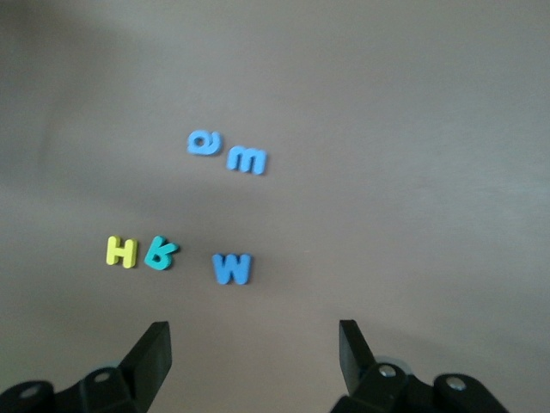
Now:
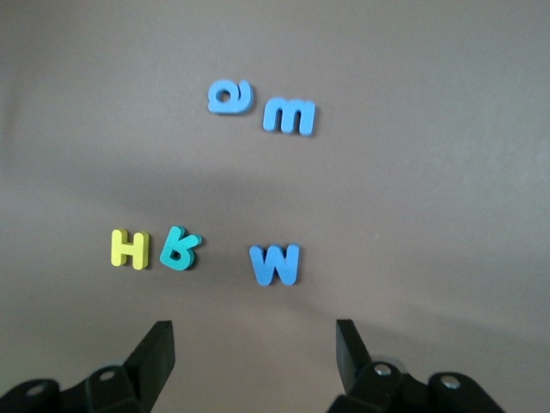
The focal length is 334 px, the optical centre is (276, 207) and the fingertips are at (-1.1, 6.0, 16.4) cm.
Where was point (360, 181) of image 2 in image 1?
[296, 210]
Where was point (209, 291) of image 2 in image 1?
[181, 287]
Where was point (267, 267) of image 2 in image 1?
[225, 270]
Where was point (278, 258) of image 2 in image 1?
[234, 264]
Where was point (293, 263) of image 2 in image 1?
[245, 268]
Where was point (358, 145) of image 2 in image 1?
[295, 184]
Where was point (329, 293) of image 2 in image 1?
[272, 293]
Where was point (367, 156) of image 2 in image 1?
[301, 192]
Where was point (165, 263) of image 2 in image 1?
[148, 264]
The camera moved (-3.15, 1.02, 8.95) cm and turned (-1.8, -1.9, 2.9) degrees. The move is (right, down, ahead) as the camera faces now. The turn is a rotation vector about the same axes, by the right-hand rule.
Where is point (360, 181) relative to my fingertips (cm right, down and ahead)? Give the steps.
In image 1: (296, 210)
Lens distortion: small
With the camera's turn undone = (296, 210) rotated by (1.8, 1.9, -2.9) degrees = (307, 198)
Parallax in x = 307 − 360 = -53 px
Pixels from centre = 307 − 276 = 31 px
Depth = (focal length × move right − pixels from centre × move ahead) / parallax = (334 × (-3.15) − 31 × 8.95) / (-53) = (-1052.1 − 277.45) / (-53) = -1329.55 / (-53) = 25.1 cm
Right of the camera = (x − centre x) × depth / focal length = (360 − 276) × 25.1 / 334 = 6.3 cm
Down from the camera = (y − centre y) × depth / focal length = (181 − 207) × 25.1 / 334 = -2.0 cm
From the fingertips = (right, down, depth) − fingertips = (6.3, -2.0, 25.1) − (-1.1, 6.0, 16.4) = (7.4, -8.0, 8.7) cm
Would the fingertips close on that exact spot? no
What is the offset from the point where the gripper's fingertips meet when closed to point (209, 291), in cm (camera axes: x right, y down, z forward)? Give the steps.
In image 1: (181, 287)
Lens distortion: small
With the camera's turn undone = (181, 287) rotated by (1.8, 1.9, -2.9) degrees = (197, 280)
Parallax in x = 197 − 209 = -12 px
Pixels from centre = 197 − 276 = -79 px
Depth = (focal length × move right − pixels from centre × move ahead) / parallax = (334 × (-3.15) − (-79) × 8.95) / (-12) = (-1052.1 − (-707.05)) / (-12) = -345.05 / (-12) = 28.8 cm
Right of the camera = (x − centre x) × depth / focal length = (209 − 276) × 28.8 / 334 = -5.8 cm
Down from the camera = (y − centre y) × depth / focal length = (291 − 207) × 28.8 / 334 = 7.2 cm
From the fingertips = (right, down, depth) − fingertips = (-5.8, 7.2, 28.8) − (-1.1, 6.0, 16.4) = (-4.7, 1.2, 12.4) cm
Would the fingertips close on that exact spot? no
